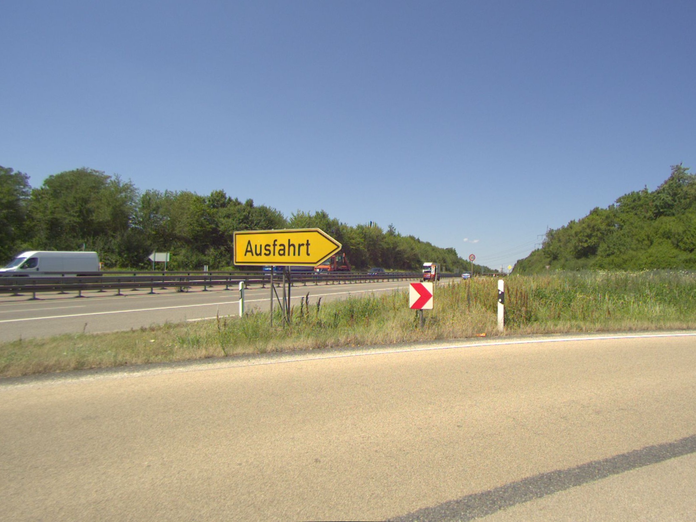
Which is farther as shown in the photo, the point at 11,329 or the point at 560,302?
the point at 560,302

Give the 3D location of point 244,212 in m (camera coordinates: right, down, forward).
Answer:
(-17.38, -7.68, 71.72)

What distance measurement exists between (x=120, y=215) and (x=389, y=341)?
63.4m

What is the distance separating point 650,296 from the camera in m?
13.1

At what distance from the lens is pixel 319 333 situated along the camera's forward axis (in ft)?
23.1

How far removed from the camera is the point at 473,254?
39700 mm

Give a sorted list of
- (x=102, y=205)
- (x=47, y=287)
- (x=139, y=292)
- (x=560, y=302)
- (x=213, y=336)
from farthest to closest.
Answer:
(x=102, y=205) > (x=139, y=292) > (x=47, y=287) > (x=560, y=302) > (x=213, y=336)

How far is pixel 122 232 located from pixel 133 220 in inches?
161

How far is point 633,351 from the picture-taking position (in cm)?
672

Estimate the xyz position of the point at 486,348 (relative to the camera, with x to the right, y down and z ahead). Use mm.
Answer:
(2136, 1301, 6609)

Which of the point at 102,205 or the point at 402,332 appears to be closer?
the point at 402,332

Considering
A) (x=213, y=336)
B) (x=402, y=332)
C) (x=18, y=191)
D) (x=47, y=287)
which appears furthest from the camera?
(x=18, y=191)

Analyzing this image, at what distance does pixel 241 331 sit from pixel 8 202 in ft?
214

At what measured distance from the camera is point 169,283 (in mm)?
25064

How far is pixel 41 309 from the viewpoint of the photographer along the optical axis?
12875mm

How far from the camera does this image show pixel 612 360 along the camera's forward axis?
610 centimetres

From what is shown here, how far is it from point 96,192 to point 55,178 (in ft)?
18.2

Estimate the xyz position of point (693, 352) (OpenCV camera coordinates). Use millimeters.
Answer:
(5482, 1390, 6763)

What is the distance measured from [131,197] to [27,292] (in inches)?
2035

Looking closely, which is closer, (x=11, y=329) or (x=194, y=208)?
(x=11, y=329)

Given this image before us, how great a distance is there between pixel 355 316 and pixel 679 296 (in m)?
9.75

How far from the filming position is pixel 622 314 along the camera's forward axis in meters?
11.2

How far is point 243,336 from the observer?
890 cm
